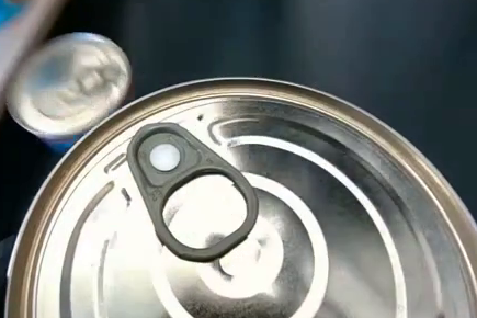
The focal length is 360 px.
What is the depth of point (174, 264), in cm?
7.8
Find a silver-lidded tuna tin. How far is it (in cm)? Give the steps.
Location: (70, 86)
Edge pixels: (21, 125), (117, 46)
Apparent size = √((117 − 21)² + (125 − 46)²) = 124 px
Actual size ≈ 8.5 cm
Depth = focal length × actual size / apparent size = 360 × 8.5 / 124 = 24.7 cm
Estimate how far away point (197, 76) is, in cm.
28.4
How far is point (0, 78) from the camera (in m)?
0.256
